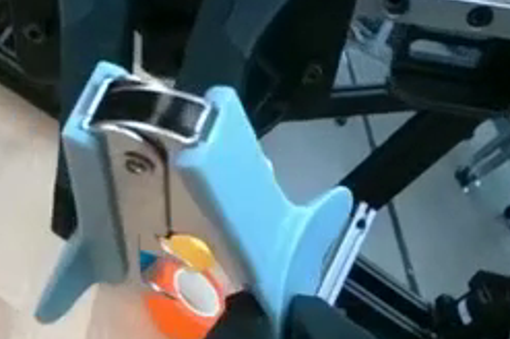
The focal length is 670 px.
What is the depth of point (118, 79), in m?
0.093
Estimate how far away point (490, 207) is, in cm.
454.3
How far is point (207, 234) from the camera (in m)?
0.097
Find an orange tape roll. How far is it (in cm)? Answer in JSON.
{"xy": [186, 315], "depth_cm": 47.8}
